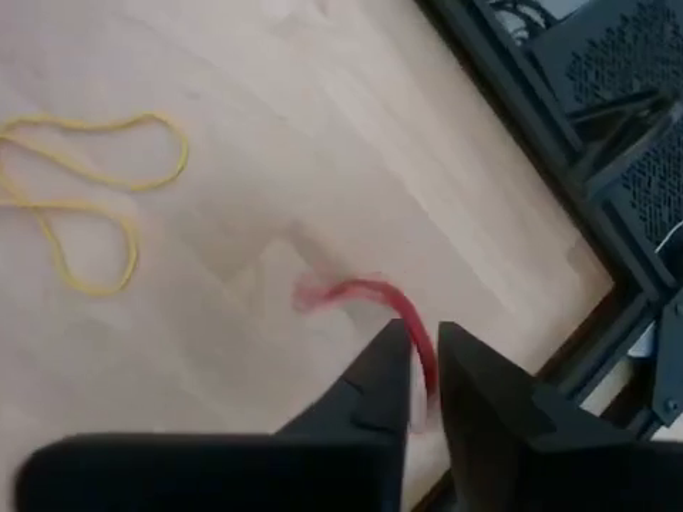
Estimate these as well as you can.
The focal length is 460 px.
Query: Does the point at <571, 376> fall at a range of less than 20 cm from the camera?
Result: no
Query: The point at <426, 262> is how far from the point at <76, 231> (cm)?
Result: 16
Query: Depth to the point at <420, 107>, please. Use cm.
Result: 23
